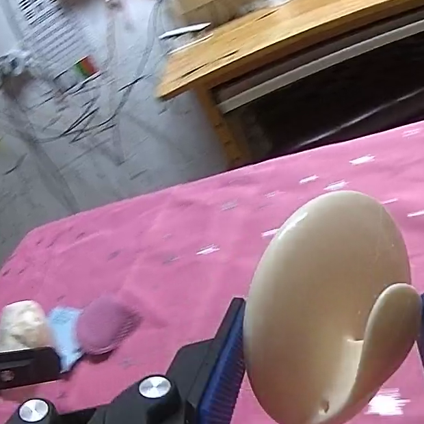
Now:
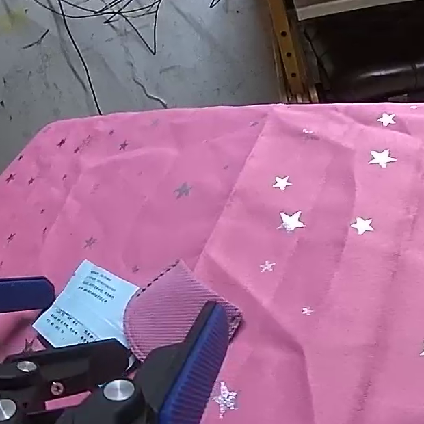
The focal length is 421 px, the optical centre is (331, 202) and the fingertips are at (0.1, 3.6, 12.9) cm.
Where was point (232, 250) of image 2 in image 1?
[145, 285]
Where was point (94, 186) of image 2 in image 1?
[61, 264]
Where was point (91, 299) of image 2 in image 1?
[57, 325]
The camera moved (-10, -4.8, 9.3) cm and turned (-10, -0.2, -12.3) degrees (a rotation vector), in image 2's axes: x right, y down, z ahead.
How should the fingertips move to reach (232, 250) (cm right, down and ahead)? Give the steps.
Same point in image 1: (145, 285)
Lens distortion: too large to triangulate
Estimated depth ~ 20.5 cm
Right of the camera ~ -5.0 cm
Down from the camera ~ 2.4 cm
From the fingertips = (right, down, depth) - fingertips = (-5.0, 2.4, 20.5) - (0.1, 3.6, 12.9) = (-5.1, -1.2, 7.6) cm
Is that point where the fingertips would close? no
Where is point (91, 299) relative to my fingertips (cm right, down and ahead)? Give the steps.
Same point in image 1: (57, 325)
Lens distortion: large, but it mostly cancels out here
Corrected for the turn = (57, 325) rotated by (10, 0.2, 12.3) degrees = (54, 190)
Shift in y = 190 - 299 = -109 px
Pixels from centre = 190 - 202 = -12 px
Depth = (focal length * move down - pixels from centre * move ahead) / shift = (421 * (-4.8) - (-12) * 9.3) / (-109) = (-2020.8 - (-111.6)) / (-109) = -1909.2 / (-109) = 17.5 cm
Right of the camera ~ -11.6 cm
Down from the camera ~ 4.7 cm
From the fingertips = (right, down, depth) - fingertips = (-11.6, 4.7, 17.5) - (0.1, 3.6, 12.9) = (-11.7, 1.1, 4.6) cm
Is that point where the fingertips would close? no
